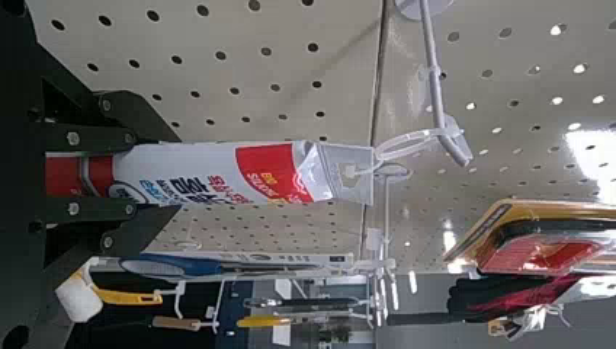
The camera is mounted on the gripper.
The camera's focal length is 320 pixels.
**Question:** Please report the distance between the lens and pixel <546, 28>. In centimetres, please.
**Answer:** 17.7 cm, roughly.

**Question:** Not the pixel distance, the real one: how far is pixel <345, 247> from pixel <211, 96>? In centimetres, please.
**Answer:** Roughly 33.7 cm in a straight line.

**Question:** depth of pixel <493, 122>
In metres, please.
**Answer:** It's roughly 0.243 m from the lens.

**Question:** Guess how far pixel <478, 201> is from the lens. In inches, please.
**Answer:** Roughly 13.8 in.

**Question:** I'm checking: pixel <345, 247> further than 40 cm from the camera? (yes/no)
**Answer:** Yes.

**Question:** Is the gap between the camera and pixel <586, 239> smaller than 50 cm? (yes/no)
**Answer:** Yes.

